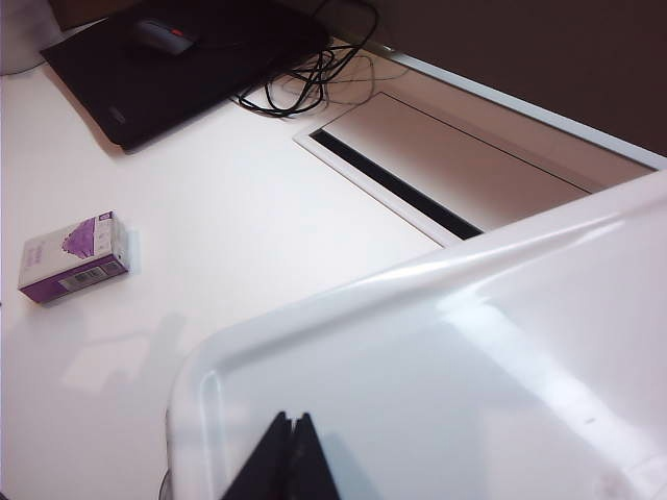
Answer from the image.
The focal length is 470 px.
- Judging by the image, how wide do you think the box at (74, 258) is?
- 52 mm.
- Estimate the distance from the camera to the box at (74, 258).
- 354 mm.
